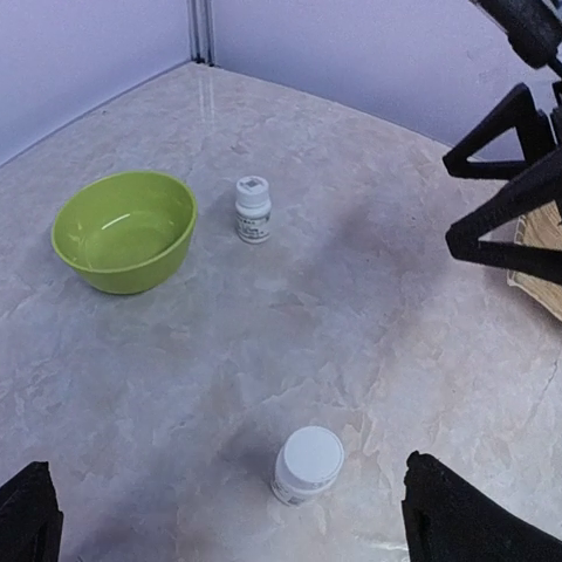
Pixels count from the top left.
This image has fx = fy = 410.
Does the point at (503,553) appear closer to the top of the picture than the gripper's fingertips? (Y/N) N
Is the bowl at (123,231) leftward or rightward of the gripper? left
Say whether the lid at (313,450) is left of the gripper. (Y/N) N
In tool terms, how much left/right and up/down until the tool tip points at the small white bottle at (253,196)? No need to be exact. right by 2 centimetres; up by 1 centimetre
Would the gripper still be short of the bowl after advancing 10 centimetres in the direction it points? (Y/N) Y
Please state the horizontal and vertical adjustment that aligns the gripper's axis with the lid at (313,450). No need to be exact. right by 4 centimetres; down by 6 centimetres
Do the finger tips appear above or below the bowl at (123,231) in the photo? below
